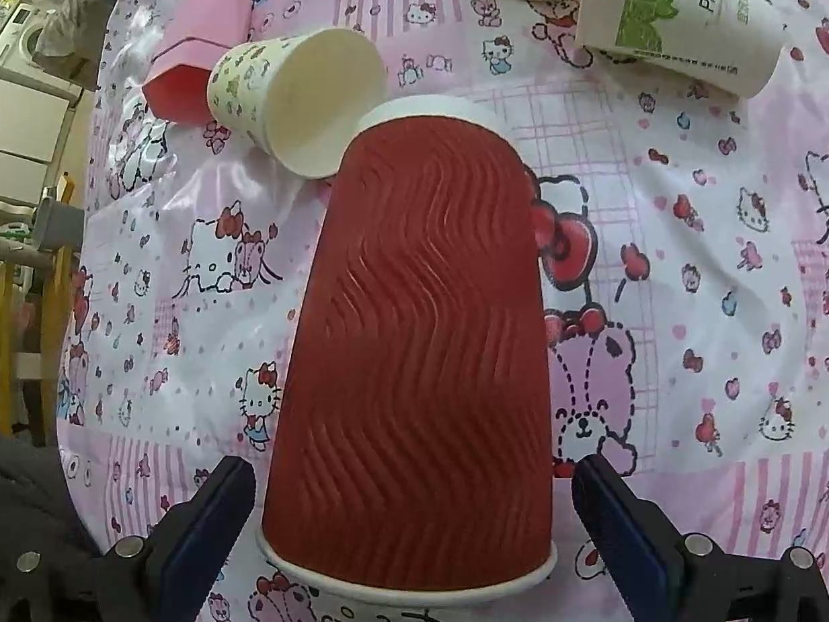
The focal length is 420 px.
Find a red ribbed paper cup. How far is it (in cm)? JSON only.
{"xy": [413, 467], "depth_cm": 7.8}
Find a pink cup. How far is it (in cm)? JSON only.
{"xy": [211, 20], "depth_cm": 18.0}
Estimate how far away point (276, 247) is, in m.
0.193
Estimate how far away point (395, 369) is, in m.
0.084
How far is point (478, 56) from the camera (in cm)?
16.6
